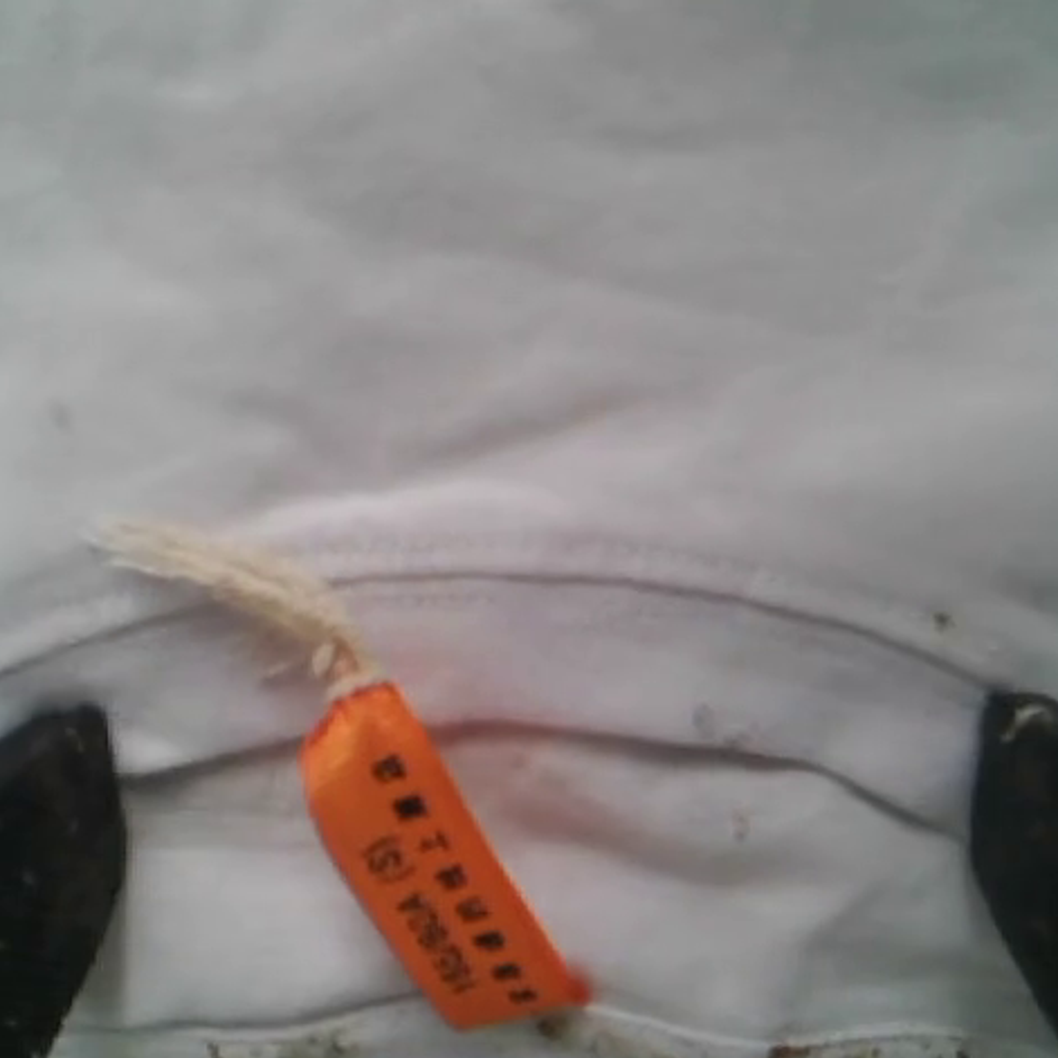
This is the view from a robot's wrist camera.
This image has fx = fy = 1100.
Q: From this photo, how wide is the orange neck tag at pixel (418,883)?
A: 1.3 cm.
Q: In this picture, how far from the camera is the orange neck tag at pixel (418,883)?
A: 11.0 cm.
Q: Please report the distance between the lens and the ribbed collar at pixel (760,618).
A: 11.8 cm.
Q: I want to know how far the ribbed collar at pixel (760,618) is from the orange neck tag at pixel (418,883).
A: 4.4 cm.
